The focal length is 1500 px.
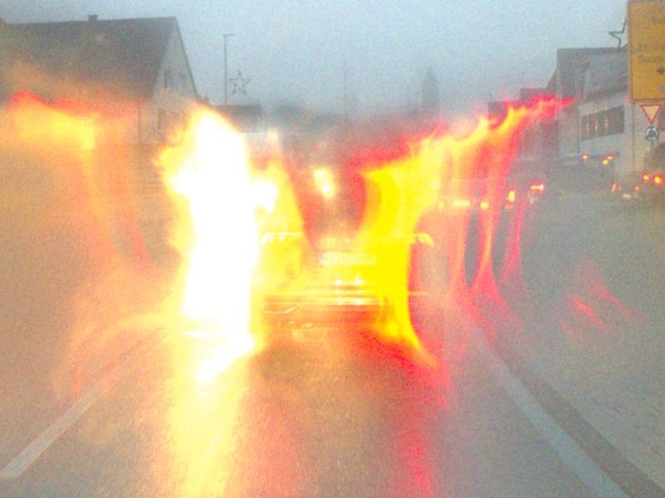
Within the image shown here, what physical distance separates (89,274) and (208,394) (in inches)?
599

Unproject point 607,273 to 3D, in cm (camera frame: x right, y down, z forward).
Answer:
(408, 34, 2256)

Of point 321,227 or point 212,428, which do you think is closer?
point 212,428

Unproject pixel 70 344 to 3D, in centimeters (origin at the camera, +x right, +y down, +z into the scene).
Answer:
(-259, 90, 1476)

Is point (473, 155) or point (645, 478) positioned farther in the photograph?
point (473, 155)

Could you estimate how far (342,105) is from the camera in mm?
13118

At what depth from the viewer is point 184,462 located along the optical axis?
8.59 m

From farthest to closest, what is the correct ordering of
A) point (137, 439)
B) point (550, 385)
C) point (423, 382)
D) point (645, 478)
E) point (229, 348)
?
point (229, 348) > point (423, 382) > point (550, 385) > point (137, 439) > point (645, 478)

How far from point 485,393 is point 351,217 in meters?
2.40

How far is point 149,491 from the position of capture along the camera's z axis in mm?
7704

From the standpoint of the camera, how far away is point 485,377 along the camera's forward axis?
12.2 meters

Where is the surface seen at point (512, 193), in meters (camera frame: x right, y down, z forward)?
(6.29, -1.86, 52.65)

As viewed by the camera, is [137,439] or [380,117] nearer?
[137,439]

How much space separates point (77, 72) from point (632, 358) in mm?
51719

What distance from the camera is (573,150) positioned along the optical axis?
2312 cm

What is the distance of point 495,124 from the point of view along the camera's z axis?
23.2 meters

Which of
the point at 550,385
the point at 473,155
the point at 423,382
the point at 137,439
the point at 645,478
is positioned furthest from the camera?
the point at 473,155

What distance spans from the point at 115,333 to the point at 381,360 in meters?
4.14

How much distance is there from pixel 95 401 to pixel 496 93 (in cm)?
1338

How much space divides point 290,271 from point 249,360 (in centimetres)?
82

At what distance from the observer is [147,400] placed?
10.9 metres

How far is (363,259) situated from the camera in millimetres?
13151

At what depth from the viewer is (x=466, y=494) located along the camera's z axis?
25.5ft
